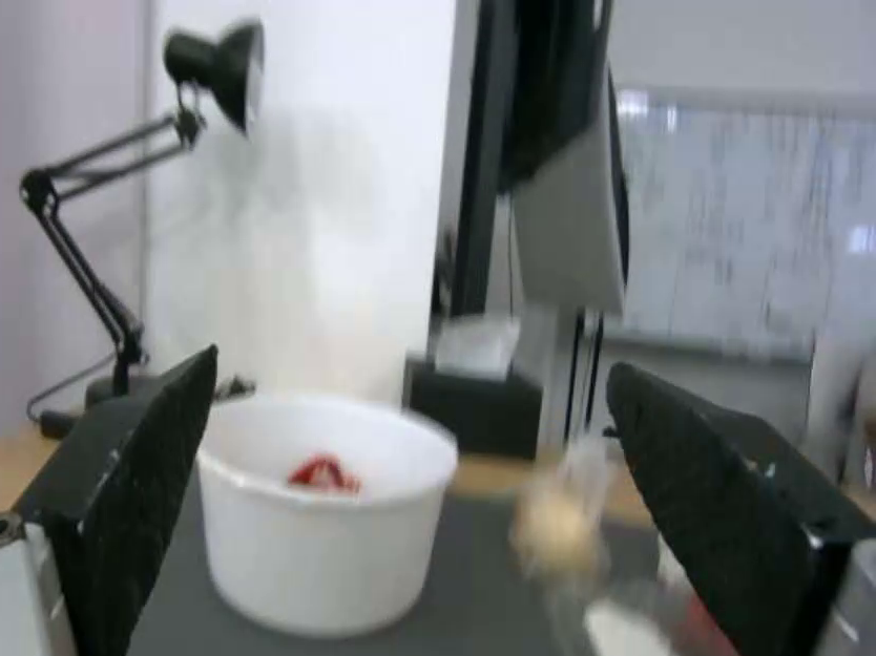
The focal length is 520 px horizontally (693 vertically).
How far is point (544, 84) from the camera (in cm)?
88.2
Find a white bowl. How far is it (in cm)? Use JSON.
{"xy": [310, 563], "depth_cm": 35.1}
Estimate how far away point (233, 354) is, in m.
0.98
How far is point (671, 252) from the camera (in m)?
2.95
